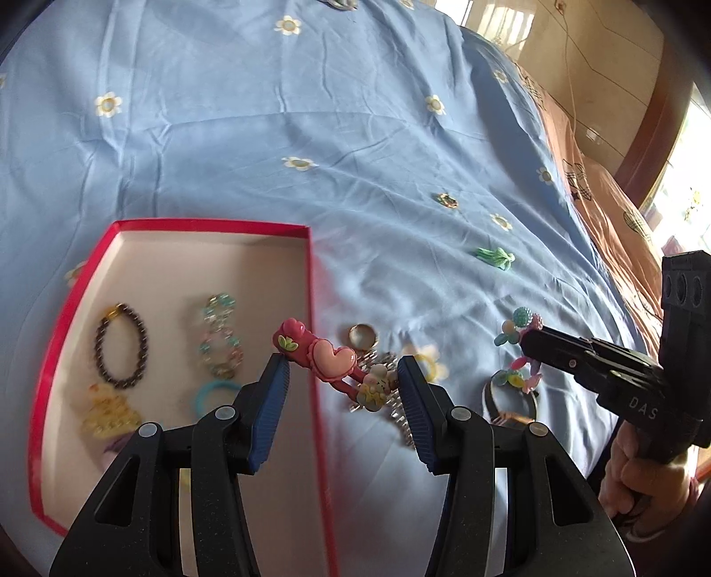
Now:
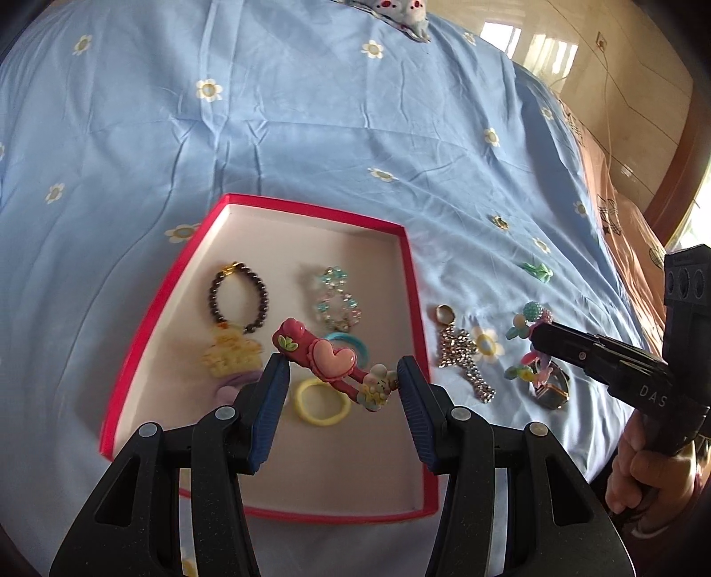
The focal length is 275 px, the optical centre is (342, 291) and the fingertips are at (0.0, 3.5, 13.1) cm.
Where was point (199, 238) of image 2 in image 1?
[87, 278]
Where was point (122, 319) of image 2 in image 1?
[32, 377]
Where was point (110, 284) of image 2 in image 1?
[23, 340]
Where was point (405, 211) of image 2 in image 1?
[319, 204]
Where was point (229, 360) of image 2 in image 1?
[104, 425]
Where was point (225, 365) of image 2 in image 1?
[102, 430]
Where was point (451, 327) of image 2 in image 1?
[372, 352]
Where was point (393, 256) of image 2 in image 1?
[300, 265]
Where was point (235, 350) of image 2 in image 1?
[107, 415]
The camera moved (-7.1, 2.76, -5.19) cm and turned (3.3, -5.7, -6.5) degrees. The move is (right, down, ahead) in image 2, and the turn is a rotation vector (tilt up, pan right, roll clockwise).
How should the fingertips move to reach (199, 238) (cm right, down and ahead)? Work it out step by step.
Same point in image 1: (87, 278)
Lens distortion: too large to triangulate
Depth ≈ 23.4 cm
Right of the camera ≈ -13.7 cm
Down from the camera ≈ -5.1 cm
Offset = (right, down, depth) - fingertips = (-13.7, -5.1, 23.4) - (0.0, 3.5, 13.1) = (-13.7, -8.6, 10.3) cm
Would closing now pinch that exact spot? no
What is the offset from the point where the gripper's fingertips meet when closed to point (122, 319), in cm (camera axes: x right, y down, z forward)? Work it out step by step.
Same point in image 1: (32, 377)
Lens distortion: too large to triangulate
Depth ≈ 17.4 cm
Right of the camera ≈ -18.4 cm
Down from the camera ≈ 2.3 cm
Offset = (right, down, depth) - fingertips = (-18.4, 2.3, 17.4) - (0.0, 3.5, 13.1) = (-18.4, -1.2, 4.3) cm
Would closing now pinch that exact spot? no
